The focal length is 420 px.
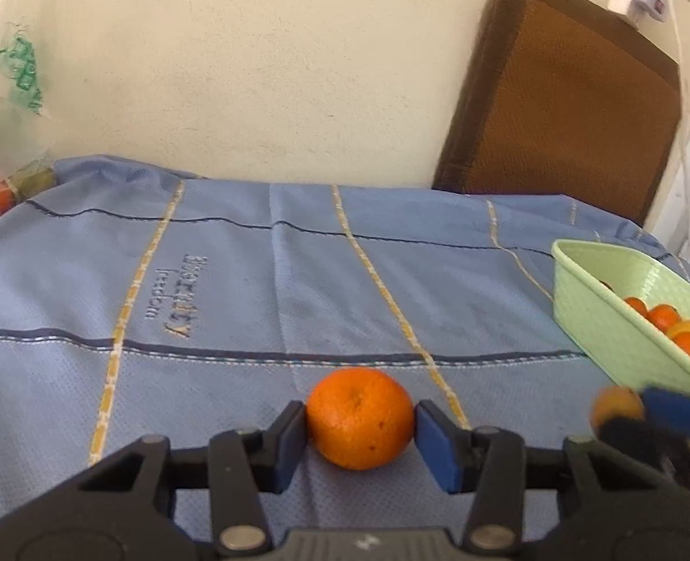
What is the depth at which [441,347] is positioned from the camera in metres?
0.230

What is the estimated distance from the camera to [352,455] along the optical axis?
0.130 meters

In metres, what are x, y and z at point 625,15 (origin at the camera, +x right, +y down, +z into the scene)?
(0.314, -0.317, 0.335)

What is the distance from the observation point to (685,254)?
20.10 inches

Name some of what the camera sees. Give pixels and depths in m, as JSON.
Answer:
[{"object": "tabletop", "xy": [220, 292], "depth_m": 0.237}, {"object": "green basket", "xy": [600, 315], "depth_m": 0.232}]

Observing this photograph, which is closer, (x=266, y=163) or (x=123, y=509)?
(x=123, y=509)

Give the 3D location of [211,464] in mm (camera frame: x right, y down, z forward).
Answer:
(-29, 38, 80)

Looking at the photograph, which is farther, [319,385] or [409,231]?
[409,231]

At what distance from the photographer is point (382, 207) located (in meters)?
0.401

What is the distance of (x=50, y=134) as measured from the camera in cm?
33.0

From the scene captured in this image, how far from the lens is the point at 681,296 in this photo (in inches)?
11.71

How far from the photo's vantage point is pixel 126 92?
338 mm

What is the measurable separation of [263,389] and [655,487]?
6.04 inches

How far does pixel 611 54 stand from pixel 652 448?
0.466m

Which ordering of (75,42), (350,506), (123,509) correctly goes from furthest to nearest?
(75,42) > (350,506) > (123,509)

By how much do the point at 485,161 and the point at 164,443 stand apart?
43.4 cm

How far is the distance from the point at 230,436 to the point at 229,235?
0.228 meters

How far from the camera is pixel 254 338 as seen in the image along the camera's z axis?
0.206m
